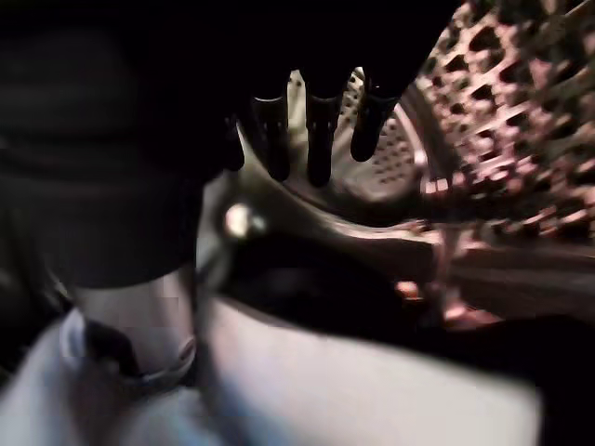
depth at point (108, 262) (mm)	89
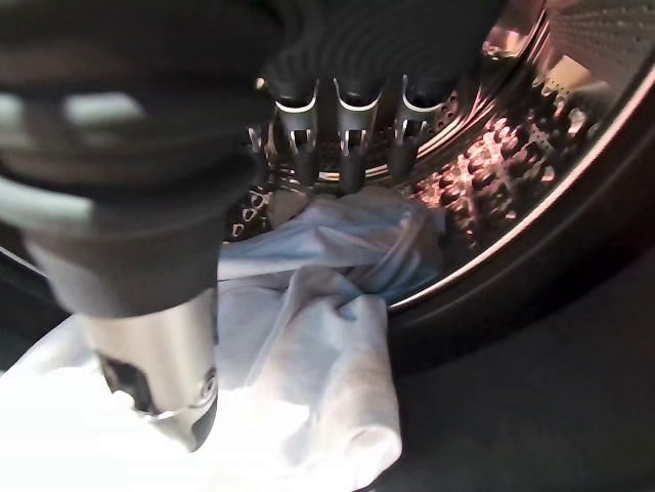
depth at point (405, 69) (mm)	72
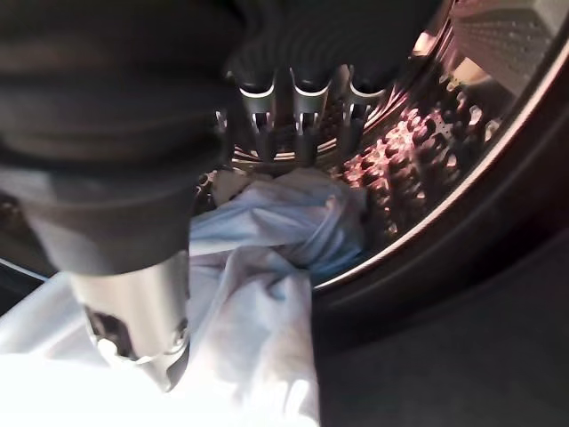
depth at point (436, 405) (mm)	89
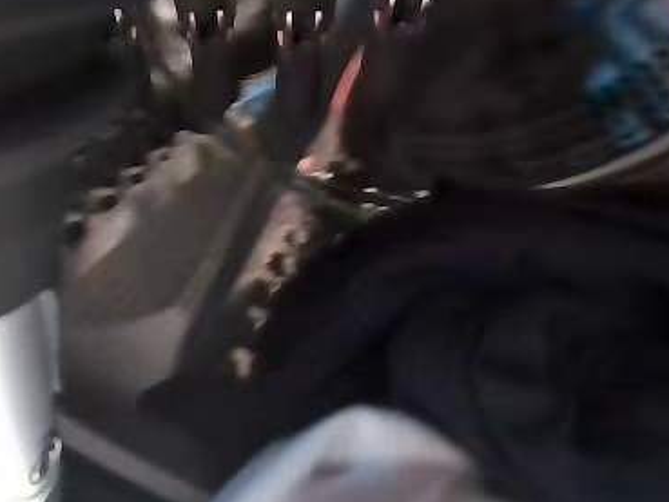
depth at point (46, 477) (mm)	79
